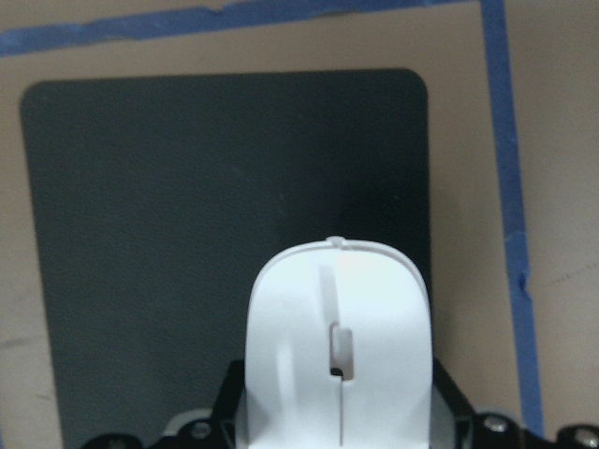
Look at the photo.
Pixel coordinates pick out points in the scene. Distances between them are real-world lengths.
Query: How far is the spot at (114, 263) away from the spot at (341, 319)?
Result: Approx. 0.111 metres.
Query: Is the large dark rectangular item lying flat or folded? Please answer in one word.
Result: Flat
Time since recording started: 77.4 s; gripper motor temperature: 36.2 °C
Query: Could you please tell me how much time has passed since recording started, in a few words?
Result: 77.4 s
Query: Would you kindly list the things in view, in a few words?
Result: Mouse, black mat, blue tape, gripper parts
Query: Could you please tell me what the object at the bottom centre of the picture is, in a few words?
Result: A white computer mouse
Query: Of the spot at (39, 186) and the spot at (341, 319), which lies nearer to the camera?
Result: The spot at (341, 319).
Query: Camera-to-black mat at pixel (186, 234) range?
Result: Approx. 0.187 metres.
